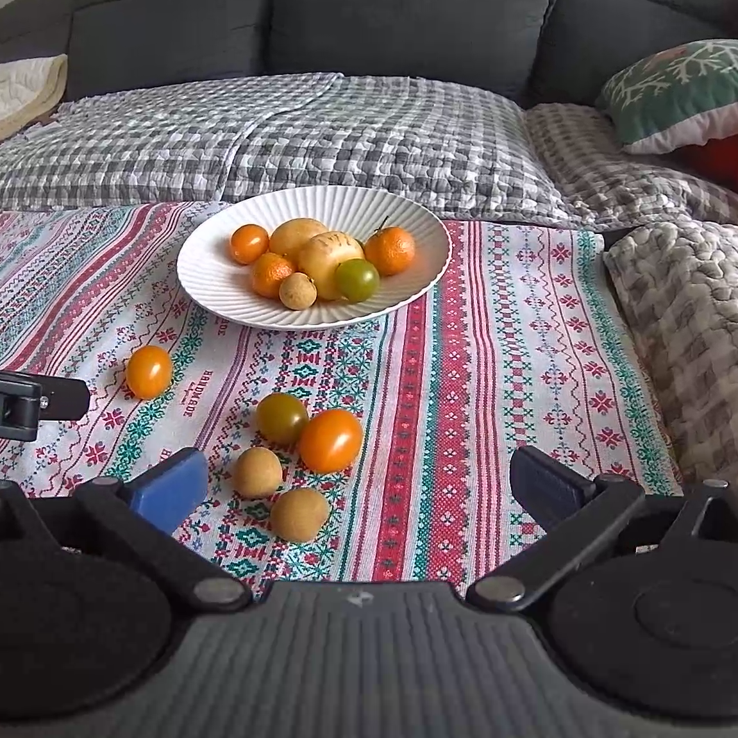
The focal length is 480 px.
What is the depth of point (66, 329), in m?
0.342
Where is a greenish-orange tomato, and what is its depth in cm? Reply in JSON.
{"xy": [282, 417], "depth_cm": 26.1}
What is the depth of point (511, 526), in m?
0.222
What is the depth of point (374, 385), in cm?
30.1
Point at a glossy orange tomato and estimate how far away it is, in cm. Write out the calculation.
Position in the image: (331, 440)
Endpoints: (312, 472), (349, 411)
Span in pixels = √((349 - 312)² + (472 - 411)²) = 71 px
Real span ≈ 3.8 cm
Distance = focal length · real span / span in pixels = 480 · 3.8 / 71 = 25.7 cm
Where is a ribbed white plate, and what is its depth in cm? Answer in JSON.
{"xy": [432, 249], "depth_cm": 36.4}
